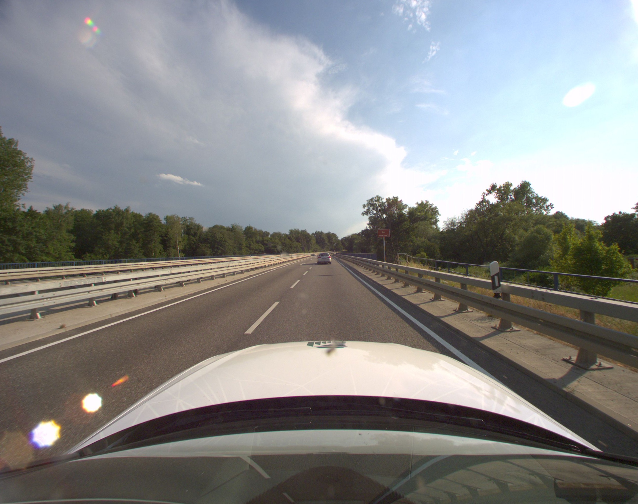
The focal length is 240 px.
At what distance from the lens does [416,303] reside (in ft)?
21.4

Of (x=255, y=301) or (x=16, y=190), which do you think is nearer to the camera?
(x=255, y=301)

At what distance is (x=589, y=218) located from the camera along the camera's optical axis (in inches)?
424

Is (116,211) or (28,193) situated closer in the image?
(28,193)

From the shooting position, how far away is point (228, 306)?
6679 mm

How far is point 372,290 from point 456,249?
7172 cm

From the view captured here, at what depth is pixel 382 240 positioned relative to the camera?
61489 millimetres

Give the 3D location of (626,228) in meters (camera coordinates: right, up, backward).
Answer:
(77.28, 5.51, -60.97)

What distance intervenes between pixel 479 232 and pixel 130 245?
10234cm

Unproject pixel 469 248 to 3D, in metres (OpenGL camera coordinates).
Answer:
(43.89, 0.55, -72.01)

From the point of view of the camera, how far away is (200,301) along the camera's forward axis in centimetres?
749

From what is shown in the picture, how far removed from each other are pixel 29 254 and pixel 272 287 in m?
52.4

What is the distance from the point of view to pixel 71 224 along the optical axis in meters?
70.4

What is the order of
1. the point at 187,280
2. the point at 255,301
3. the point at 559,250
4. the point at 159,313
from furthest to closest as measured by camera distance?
1. the point at 559,250
2. the point at 187,280
3. the point at 255,301
4. the point at 159,313

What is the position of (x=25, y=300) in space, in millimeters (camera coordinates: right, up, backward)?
(-6560, -1092, -5258)

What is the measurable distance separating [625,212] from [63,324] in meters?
103

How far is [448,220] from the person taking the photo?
262 ft

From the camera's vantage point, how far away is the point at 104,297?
26.7 ft

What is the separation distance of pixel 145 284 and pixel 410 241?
5955 cm

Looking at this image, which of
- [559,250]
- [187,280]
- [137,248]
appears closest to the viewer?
[187,280]

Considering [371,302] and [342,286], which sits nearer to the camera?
[371,302]

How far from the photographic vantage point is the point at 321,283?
11520 millimetres

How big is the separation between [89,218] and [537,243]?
393ft
